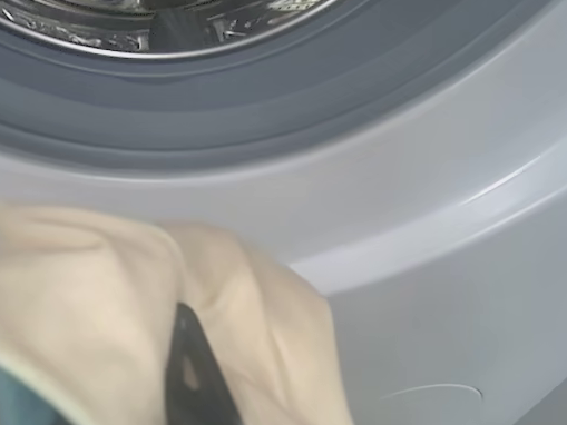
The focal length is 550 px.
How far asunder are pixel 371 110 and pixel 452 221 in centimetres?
7.8

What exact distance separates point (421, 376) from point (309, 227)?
0.16 m

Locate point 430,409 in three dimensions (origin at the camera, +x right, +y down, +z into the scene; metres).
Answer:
(0.104, 0.144, 0.423)

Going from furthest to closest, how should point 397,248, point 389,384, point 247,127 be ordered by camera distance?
point 389,384
point 397,248
point 247,127

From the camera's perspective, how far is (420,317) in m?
0.32

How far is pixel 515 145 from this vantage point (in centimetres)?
26.7

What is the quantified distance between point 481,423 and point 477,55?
338mm

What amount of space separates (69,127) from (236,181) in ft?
0.25

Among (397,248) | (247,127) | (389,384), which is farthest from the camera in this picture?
(389,384)

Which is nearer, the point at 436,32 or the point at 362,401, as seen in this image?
the point at 436,32

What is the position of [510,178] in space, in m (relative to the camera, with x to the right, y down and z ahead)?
(0.100, -0.015, 0.274)

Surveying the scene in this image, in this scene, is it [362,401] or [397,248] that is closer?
[397,248]

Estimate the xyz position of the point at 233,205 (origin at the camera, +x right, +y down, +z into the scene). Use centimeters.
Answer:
(-2.3, -0.3, 25.3)

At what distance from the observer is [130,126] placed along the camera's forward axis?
8.35 inches

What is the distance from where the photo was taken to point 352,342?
0.32m

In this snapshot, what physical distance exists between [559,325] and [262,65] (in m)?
0.25

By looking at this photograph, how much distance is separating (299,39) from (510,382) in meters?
0.30

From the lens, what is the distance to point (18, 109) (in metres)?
0.20

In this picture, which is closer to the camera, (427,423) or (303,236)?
(303,236)

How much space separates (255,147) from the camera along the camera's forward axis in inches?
9.20

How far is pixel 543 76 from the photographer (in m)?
0.25

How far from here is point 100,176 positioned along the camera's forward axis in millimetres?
223

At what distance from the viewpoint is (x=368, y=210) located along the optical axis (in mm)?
274
